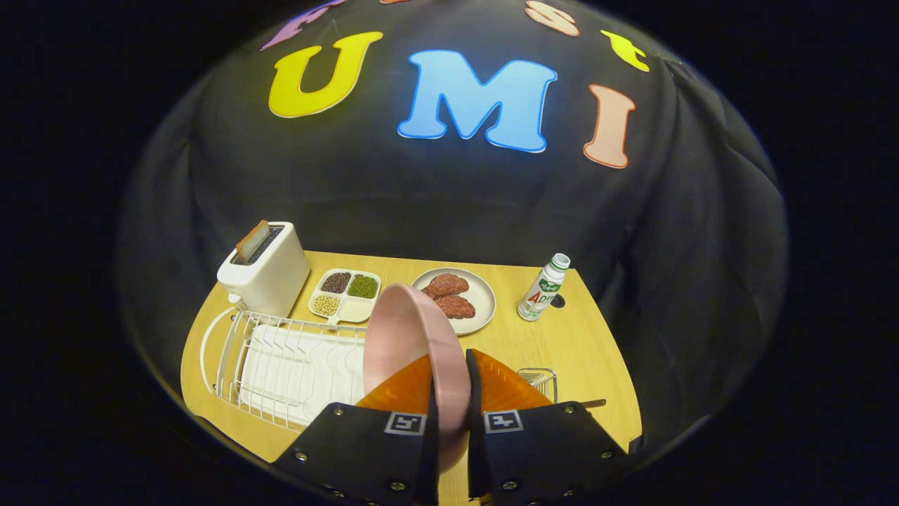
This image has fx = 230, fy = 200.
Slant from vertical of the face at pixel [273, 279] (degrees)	4
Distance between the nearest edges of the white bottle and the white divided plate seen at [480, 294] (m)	0.052
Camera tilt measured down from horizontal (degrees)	37
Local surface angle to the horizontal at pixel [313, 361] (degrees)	1
